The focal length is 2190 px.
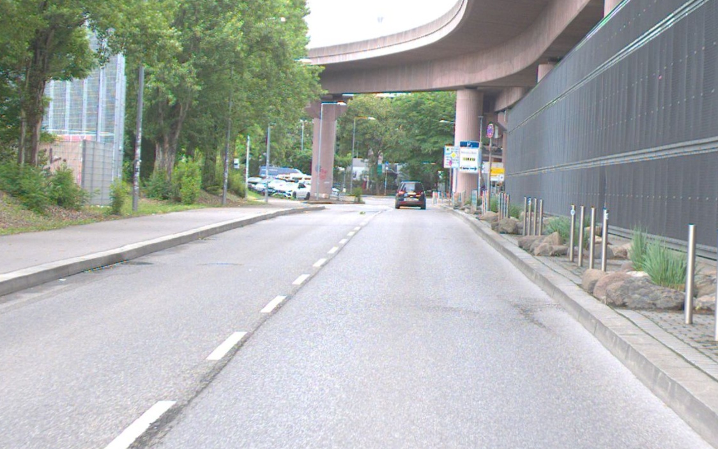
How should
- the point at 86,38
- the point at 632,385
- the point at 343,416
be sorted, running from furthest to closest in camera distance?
the point at 86,38
the point at 632,385
the point at 343,416

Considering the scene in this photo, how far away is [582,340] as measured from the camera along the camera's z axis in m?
19.8

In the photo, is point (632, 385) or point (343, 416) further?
point (632, 385)

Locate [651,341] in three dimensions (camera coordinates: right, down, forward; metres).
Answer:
(2.38, 0.95, 17.81)

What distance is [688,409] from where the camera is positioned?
1423cm

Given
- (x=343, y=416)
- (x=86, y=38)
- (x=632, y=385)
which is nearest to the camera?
(x=343, y=416)

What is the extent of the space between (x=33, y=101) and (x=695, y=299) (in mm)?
43360

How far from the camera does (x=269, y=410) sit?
45.7 feet

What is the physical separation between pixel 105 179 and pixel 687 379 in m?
54.4

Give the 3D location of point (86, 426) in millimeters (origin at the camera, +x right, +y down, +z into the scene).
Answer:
(-1618, 1197, 13118)

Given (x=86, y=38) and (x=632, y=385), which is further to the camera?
(x=86, y=38)

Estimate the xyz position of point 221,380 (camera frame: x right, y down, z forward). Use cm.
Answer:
(-99, 112, 1584)

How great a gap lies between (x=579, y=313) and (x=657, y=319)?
3.03 meters

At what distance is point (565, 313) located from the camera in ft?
76.0

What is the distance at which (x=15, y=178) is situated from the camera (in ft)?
195

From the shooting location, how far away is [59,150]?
59.5m

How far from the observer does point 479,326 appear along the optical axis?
69.3ft

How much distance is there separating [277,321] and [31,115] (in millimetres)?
42387

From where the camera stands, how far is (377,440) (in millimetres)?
12427

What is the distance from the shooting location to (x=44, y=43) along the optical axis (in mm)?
52406

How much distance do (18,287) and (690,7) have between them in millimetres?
21368

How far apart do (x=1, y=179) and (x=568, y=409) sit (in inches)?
1755
